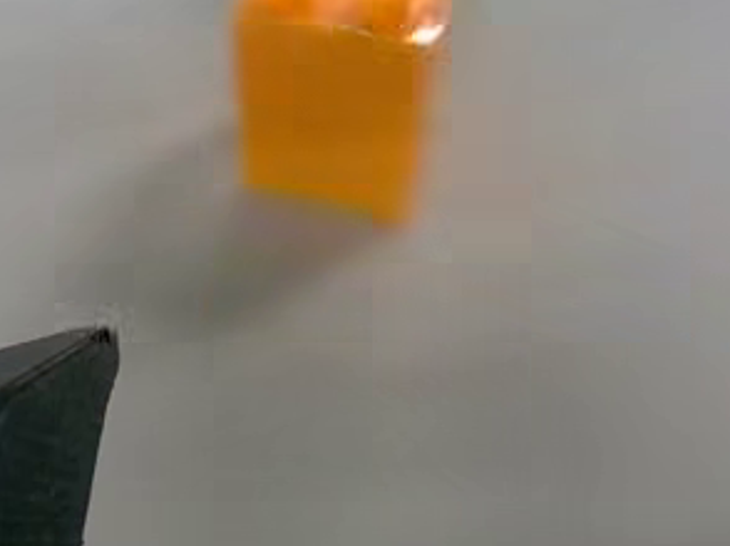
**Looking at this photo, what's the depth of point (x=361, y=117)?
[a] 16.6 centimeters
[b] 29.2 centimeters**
a

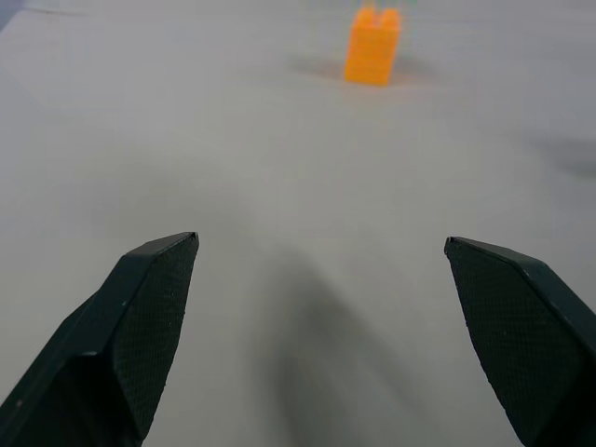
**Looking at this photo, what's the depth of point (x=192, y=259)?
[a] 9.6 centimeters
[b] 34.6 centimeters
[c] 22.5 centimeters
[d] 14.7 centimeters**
a

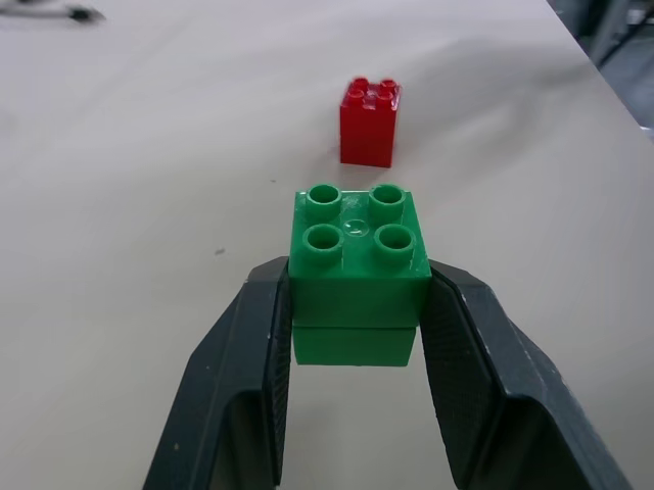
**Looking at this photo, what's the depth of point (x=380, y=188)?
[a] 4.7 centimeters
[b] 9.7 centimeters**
b

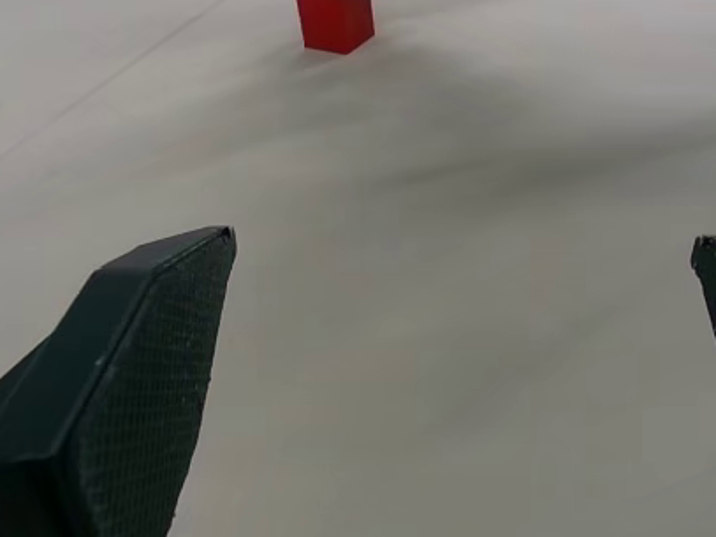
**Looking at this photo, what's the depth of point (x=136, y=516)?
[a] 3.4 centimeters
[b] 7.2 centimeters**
b

